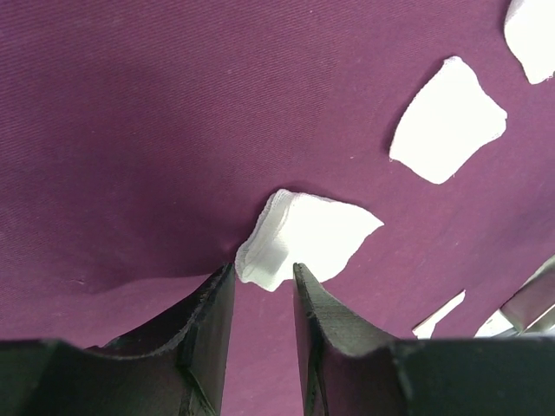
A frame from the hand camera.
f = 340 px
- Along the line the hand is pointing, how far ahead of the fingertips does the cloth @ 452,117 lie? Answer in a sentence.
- The axial distance from the jaws to the cloth @ 452,117 is 5.8 centimeters.
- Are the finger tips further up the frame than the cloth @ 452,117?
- No.
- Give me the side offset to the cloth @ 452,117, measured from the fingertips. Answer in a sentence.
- The lateral shift required before the jaws line up with the cloth @ 452,117 is 8.9 centimeters to the right.
